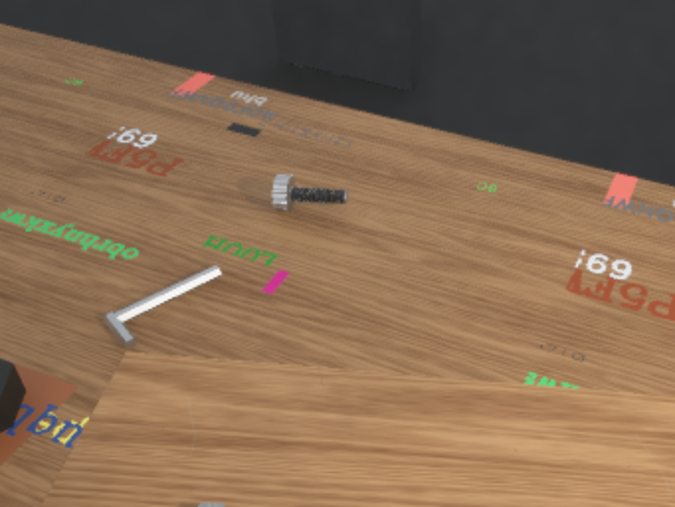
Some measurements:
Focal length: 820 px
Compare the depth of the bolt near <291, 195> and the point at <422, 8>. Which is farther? point at <422, 8>
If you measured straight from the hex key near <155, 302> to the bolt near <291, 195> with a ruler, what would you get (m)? 0.109
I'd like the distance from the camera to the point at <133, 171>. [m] 0.589
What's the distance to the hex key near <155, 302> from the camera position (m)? 0.482
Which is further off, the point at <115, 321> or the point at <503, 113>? point at <503, 113>
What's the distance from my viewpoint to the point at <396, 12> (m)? 2.043
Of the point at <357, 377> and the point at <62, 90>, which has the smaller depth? point at <357, 377>
